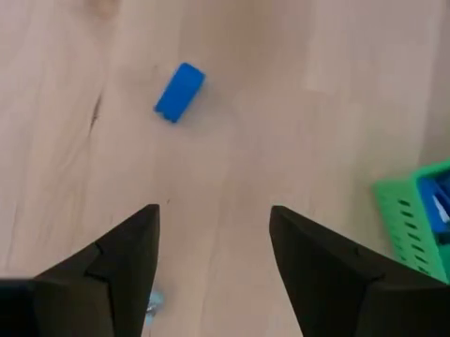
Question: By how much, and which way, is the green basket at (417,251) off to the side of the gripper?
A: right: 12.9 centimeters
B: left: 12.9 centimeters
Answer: A

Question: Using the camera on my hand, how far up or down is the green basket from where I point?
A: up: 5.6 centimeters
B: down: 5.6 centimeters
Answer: B

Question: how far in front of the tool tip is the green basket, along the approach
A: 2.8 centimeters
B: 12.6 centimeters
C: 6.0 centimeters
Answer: C

